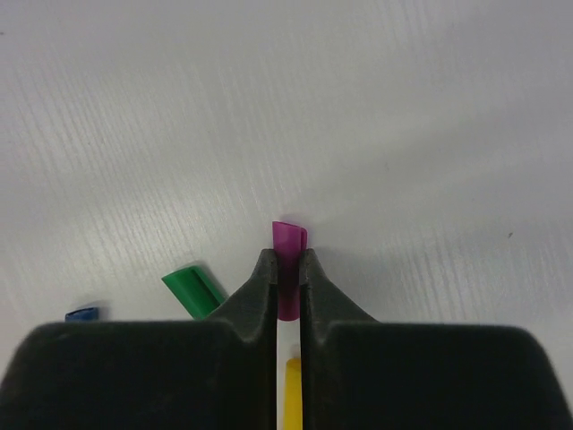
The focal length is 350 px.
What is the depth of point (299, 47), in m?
0.138
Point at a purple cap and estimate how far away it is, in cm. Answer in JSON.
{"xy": [289, 240], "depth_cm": 14.1}
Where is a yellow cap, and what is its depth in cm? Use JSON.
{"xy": [293, 393], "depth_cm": 15.4}
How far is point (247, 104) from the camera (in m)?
0.142
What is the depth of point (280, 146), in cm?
14.4
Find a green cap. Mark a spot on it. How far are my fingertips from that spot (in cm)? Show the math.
Where the fingertips would meet: at (289, 257), depth ≈ 15.0 cm
Green cap: at (192, 288), depth ≈ 14.6 cm
Ahead = object depth − fingertip depth = 14.6 − 15.0 = -0.4 cm
Right of the fingertips ≈ -4.0 cm
Down from the fingertips ≈ 1.3 cm
Straight-line distance = √(ahead² + right² + down²) = √((-0.4)² + (-4.0)² + 1.3²) = 4.2 cm
